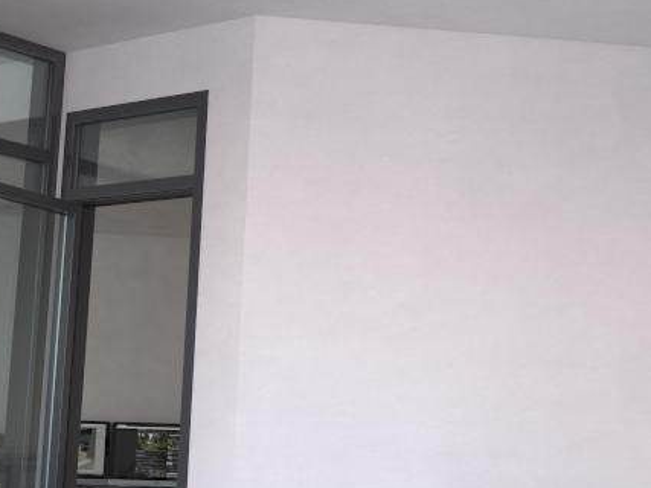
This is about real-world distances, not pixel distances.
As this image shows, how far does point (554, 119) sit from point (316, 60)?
108cm

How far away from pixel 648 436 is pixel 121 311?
544 cm

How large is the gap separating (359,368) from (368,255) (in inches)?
18.8

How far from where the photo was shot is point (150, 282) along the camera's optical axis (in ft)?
34.2

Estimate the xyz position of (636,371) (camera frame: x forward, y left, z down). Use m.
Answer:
(5.83, -1.34, 0.55)

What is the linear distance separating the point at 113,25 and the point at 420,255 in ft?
5.64

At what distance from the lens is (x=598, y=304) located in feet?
19.2

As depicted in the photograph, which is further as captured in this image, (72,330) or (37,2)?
(72,330)

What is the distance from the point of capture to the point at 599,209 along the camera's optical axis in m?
5.90

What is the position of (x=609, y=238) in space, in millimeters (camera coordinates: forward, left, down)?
(5890, -1242, -24)

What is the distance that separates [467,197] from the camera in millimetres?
5831

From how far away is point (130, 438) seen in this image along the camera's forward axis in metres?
10.1

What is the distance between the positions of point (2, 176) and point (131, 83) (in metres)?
0.73

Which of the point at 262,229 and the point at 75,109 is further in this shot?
the point at 75,109

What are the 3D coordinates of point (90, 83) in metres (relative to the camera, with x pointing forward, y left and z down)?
(6.39, 1.11, -0.76)

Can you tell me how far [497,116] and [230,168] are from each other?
1189 mm

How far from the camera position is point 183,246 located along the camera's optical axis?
10.5 meters

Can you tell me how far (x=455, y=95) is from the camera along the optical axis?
589 centimetres

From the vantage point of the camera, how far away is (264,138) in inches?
226

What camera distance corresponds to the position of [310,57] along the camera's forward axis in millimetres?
5819

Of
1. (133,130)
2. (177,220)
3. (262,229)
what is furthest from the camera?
(177,220)

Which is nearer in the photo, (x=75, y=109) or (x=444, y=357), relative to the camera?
(x=444, y=357)

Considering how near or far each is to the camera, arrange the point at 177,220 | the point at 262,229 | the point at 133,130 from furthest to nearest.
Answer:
the point at 177,220 > the point at 133,130 > the point at 262,229
